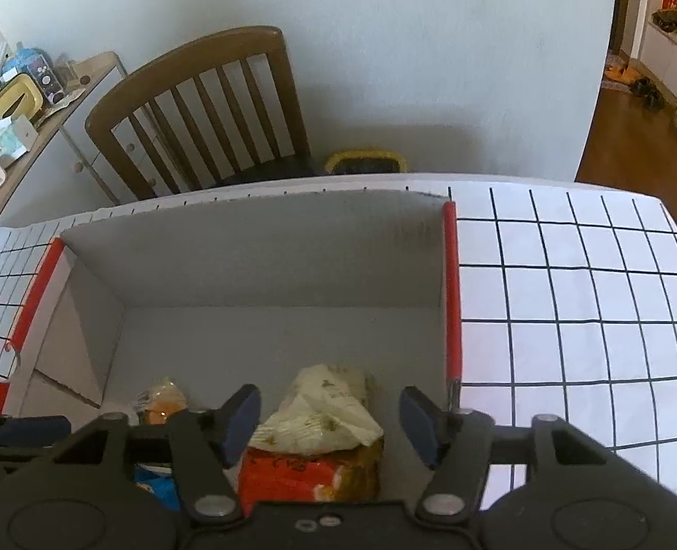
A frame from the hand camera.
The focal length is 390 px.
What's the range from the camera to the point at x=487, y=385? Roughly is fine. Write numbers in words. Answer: two hundred thirty-three millimetres
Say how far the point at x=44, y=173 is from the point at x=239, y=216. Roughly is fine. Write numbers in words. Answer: six hundred ninety-six millimetres
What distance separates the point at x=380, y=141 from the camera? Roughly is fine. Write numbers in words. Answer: one thousand seventy-one millimetres
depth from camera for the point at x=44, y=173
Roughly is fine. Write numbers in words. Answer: six hundred ten millimetres
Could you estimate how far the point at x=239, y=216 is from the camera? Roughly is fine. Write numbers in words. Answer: two hundred nineteen millimetres
